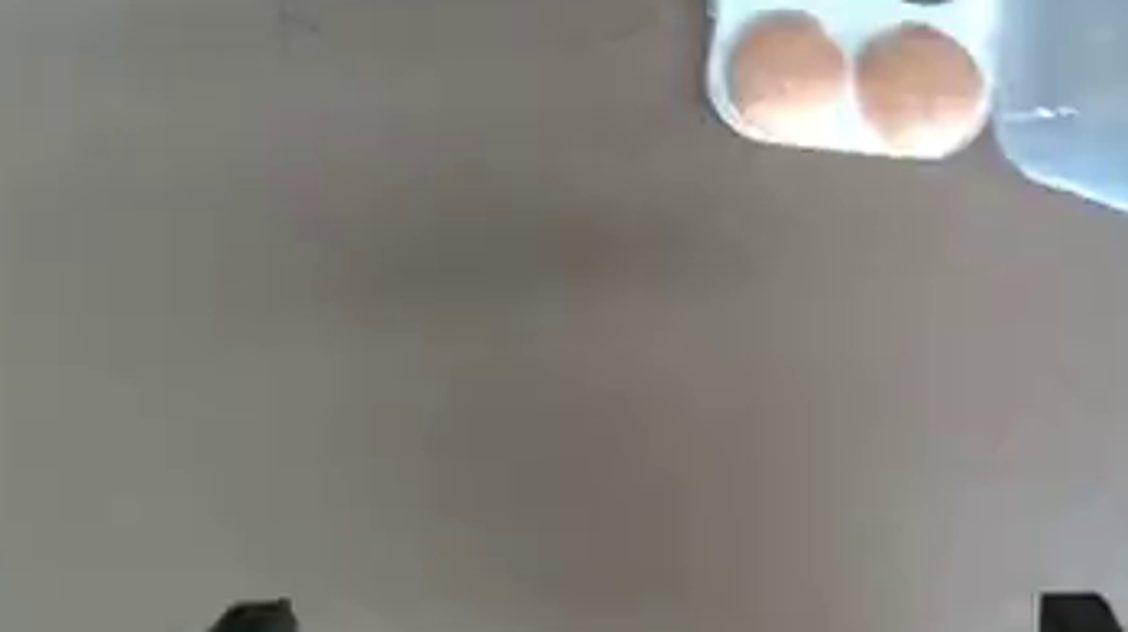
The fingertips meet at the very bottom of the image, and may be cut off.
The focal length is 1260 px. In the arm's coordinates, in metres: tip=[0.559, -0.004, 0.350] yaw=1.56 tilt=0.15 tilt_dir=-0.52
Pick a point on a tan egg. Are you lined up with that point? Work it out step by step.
Tan egg: at (922, 85)
Going straight down, the gripper lands at: (789, 113)
Gap right in the image ≈ 0.047 m
Gap up in the image ≈ 0.010 m
Image right, in the arm's axes = (cos(yaw), sin(yaw)) = (cos(1.56), sin(1.56)) = (0.011, 1.000)
Image up, in the arm's axes = (-sin(yaw), cos(yaw)) = (-1.000, 0.011)
Move = gap right × image right + gap up × image up = 0.047 × (0.011, 1.000) + 0.010 × (-1.000, 0.011) = (-0.009, 0.047) m
Goal = tip + move = (0.559, -0.004) + (-0.009, 0.047) = (0.550, 0.043) m
Distance to move = √((-0.009)² + 0.047²) = 0.048 m
Lined up (within 0.02 m)? 0.048 ≥ 0.02, so no
